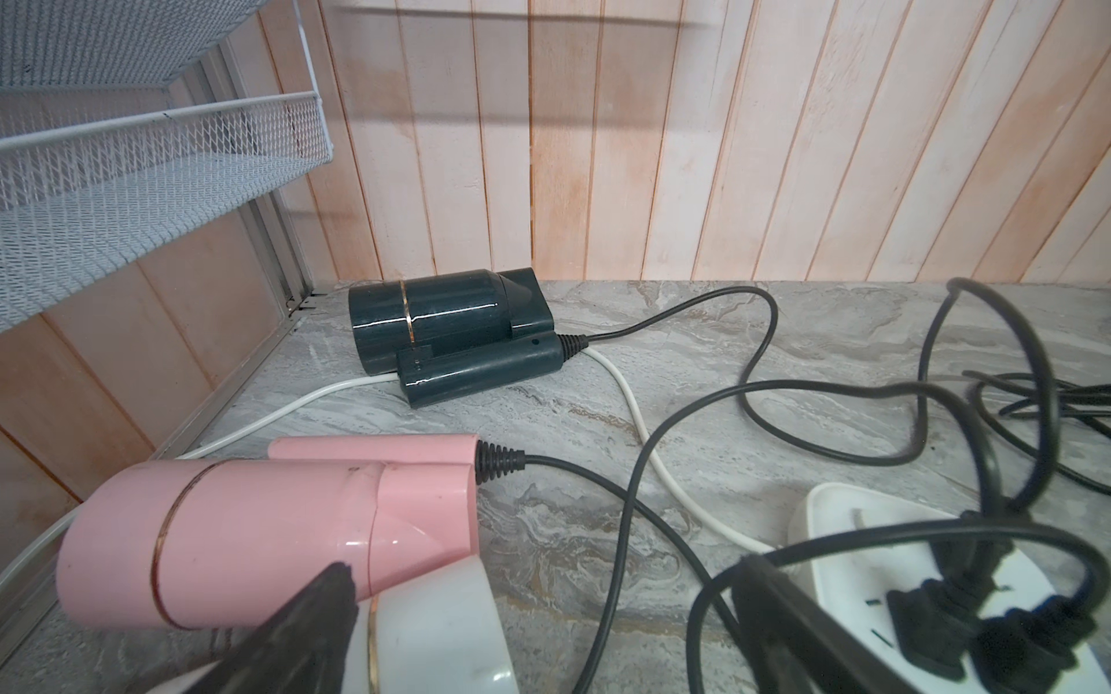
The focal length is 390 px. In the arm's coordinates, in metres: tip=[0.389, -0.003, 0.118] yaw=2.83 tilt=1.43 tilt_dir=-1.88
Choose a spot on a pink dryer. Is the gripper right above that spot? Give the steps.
Pink dryer: at (258, 529)
Going straight down, the gripper lands: below the picture
Gap right in the picture ~ -0.113 m
Gap up in the picture ~ 0.039 m
Picture right, in the arm's axes = (cos(yaw), sin(yaw)) = (cos(2.83), sin(2.83)) = (-0.952, 0.307)
Picture up, in the arm's axes = (-sin(yaw), cos(yaw)) = (-0.307, -0.952)
Move = gap right * picture right + gap up * picture up = -0.113 * (-0.952, 0.307) + 0.039 * (-0.307, -0.952) = (0.096, -0.072) m
Goal = tip + move = (0.389, -0.003) + (0.096, -0.072) = (0.485, -0.075) m
Length of the move = sqrt(0.096**2 + (-0.072)**2) = 0.120 m
Lined up (within 0.02 m)? 0.120 >= 0.02, so no
